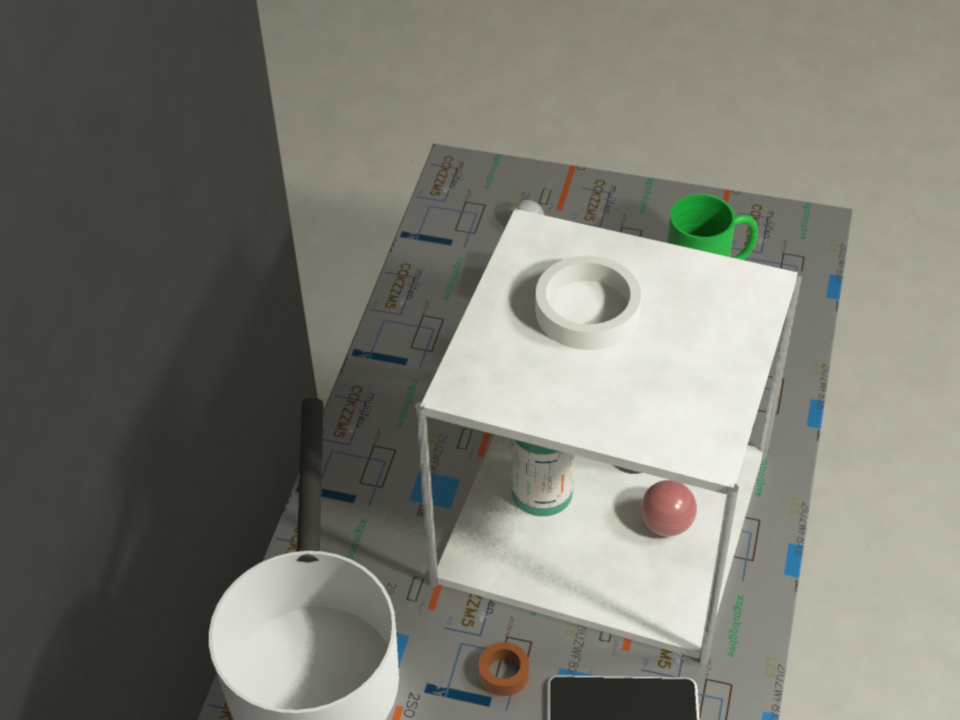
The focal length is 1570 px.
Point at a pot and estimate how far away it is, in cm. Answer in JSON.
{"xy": [306, 623], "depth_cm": 153.6}
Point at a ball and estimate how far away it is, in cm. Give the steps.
Location: (668, 508)
Edges: (641, 508), (696, 508)
Span in the image = 696 - 641 = 55 px
True span ~ 5.4 cm
Depth = focal length * true span / span in the image = 1570 * 5.4 / 55 = 154.1 cm
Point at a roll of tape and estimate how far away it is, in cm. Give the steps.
Location: (507, 654)
Edges: (504, 642), (504, 695)
Span in the image = 695 - 642 = 53 px
True span ~ 5.1 cm
Depth = focal length * true span / span in the image = 1570 * 5.1 / 53 = 151.1 cm
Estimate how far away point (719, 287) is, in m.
1.442
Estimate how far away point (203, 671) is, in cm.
217.3
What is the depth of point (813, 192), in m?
3.029
